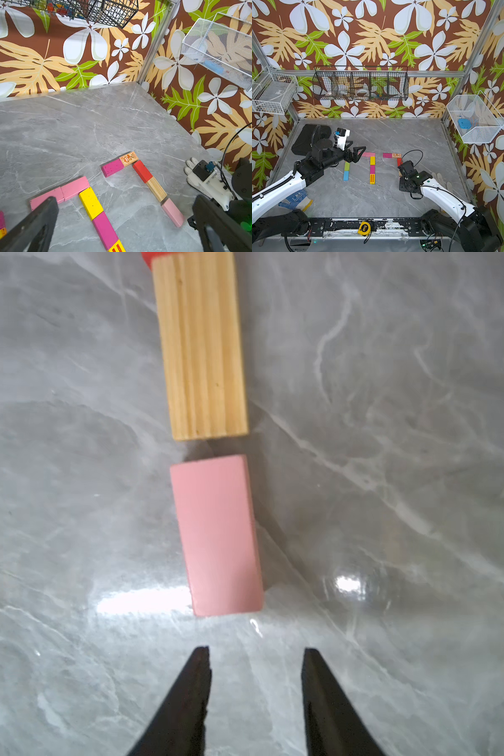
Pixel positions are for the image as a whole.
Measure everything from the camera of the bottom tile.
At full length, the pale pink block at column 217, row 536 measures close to 2.4 in.
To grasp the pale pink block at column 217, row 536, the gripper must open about 1.2 in.
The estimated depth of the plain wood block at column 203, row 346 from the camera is 4.1 in.
